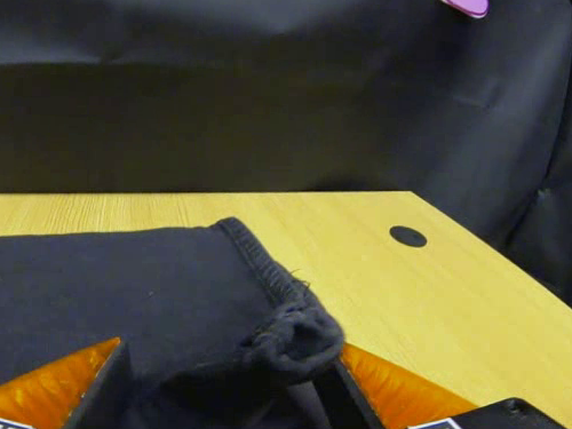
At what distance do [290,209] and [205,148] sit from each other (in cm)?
14.0

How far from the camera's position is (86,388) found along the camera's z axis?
0.317ft

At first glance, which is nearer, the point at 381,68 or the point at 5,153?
the point at 5,153

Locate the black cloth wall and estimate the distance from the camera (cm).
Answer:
(189, 94), 38.4 cm

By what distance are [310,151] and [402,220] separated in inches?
6.81

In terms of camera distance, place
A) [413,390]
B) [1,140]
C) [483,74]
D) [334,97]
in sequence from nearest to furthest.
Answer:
[413,390] → [1,140] → [334,97] → [483,74]

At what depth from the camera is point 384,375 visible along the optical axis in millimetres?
116

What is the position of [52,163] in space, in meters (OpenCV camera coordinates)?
(-0.266, -0.067, 0.355)

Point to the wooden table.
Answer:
(485,311)

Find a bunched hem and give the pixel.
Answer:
(291, 340)

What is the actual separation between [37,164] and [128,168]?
113mm

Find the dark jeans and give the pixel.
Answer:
(73, 311)

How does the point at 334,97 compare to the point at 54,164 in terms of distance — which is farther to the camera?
the point at 334,97

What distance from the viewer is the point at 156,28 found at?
324 mm

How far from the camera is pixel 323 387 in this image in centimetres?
13.0

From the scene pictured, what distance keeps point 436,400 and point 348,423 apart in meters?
0.03

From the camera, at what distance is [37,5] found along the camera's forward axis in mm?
249

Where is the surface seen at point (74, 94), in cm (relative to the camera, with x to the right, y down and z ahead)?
(-22.1, -14.7, 32.3)

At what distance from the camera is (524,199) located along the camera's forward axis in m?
0.72

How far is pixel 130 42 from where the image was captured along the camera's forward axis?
32.0 cm

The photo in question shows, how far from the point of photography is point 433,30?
47.1 cm
